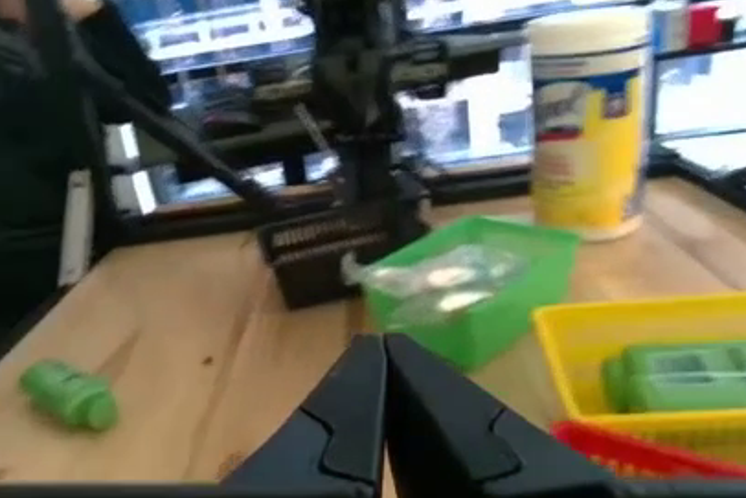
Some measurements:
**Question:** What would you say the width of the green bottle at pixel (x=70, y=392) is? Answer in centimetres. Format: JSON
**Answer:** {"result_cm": 3.8}

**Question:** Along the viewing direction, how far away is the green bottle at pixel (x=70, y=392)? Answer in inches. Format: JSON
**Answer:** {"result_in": 17.0}

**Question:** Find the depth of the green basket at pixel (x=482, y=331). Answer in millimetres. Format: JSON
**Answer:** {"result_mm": 414}

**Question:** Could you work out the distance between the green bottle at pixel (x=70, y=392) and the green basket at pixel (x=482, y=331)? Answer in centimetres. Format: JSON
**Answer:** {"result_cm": 29.8}

